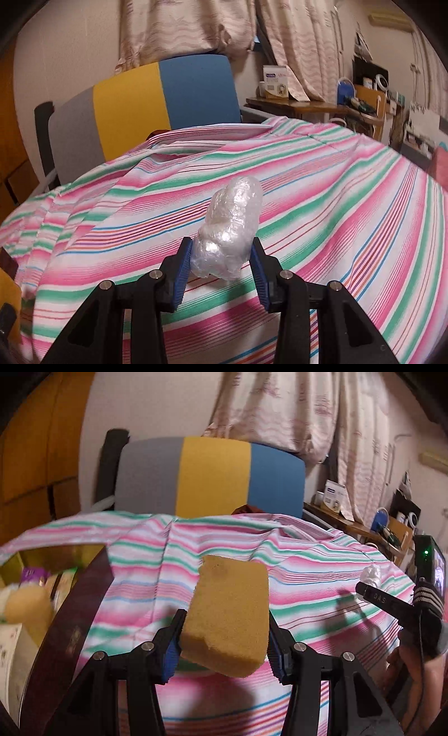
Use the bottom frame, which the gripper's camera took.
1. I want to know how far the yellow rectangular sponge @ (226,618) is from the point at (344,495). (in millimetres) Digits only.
1356
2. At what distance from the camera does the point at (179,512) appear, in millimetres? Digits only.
857
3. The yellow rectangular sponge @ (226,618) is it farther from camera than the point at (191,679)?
nope
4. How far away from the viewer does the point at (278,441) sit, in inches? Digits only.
31.8
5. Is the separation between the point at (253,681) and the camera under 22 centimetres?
yep
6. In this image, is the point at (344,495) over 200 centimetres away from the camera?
nope
